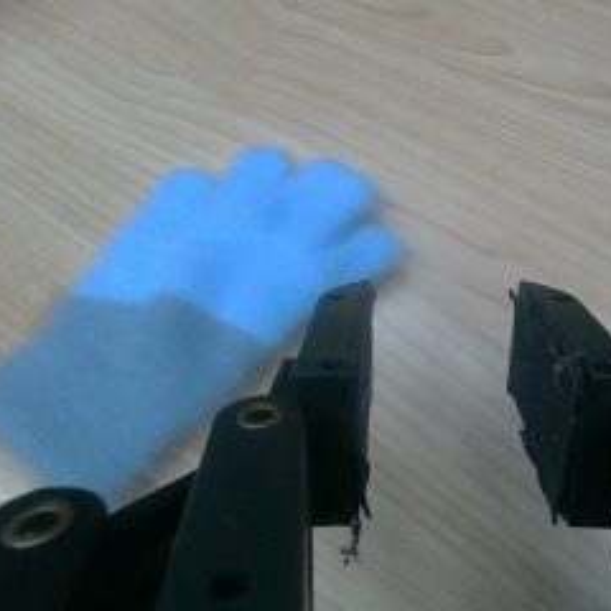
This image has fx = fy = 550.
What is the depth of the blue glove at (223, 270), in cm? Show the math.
Actual span ≈ 12.9 cm
Edges: (10, 450), (345, 168)
Span in the image = sqrt((345 - 10)^2 + (450 - 168)^2) = 438 px
Depth = focal length * actual span / span in the image = 550 * 12.9 / 438 = 16.2 cm
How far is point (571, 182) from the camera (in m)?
0.197
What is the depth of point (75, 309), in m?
0.160
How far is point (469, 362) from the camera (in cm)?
16.5
